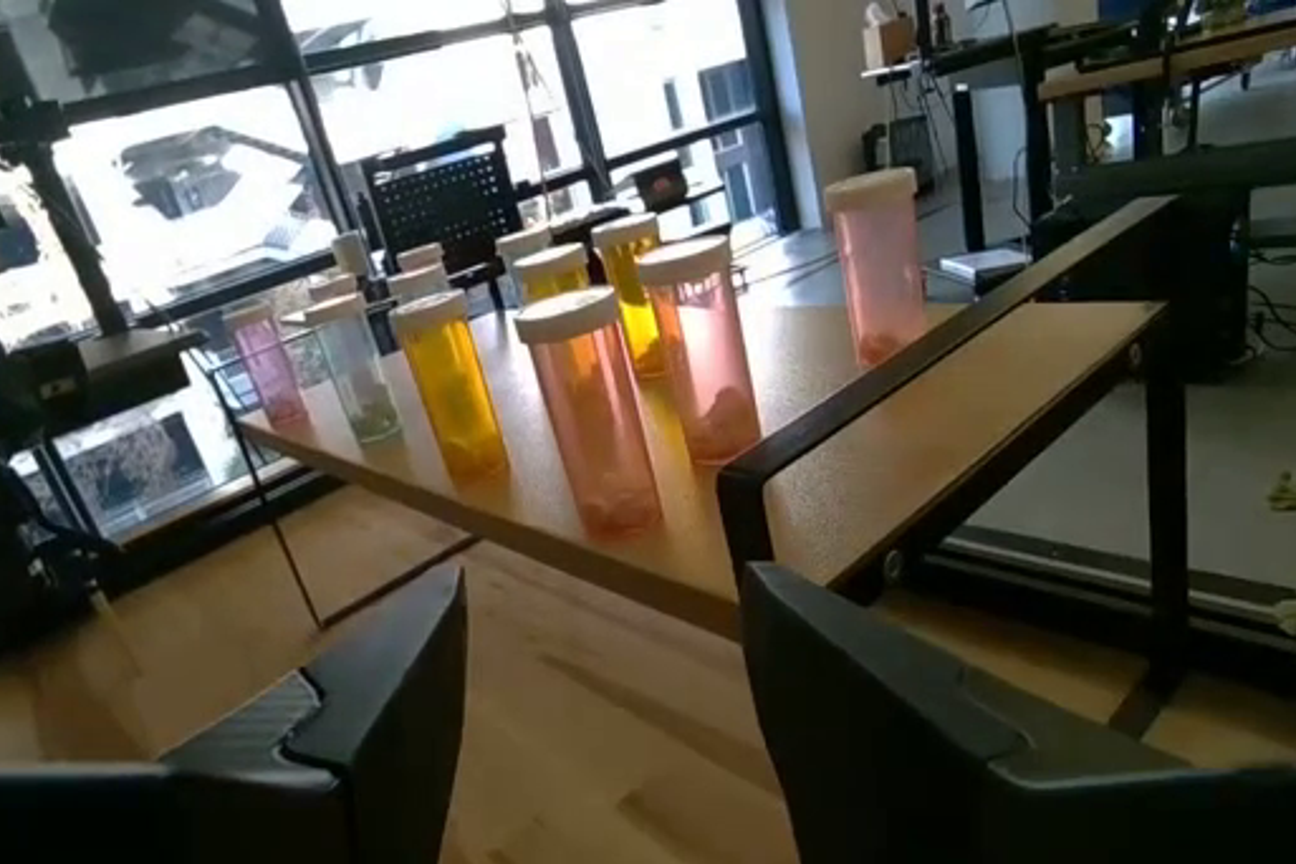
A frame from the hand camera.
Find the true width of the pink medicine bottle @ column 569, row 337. 2.2 centimetres
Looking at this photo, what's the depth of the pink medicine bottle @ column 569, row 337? 19.6 centimetres
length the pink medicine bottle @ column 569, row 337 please 6.5 centimetres
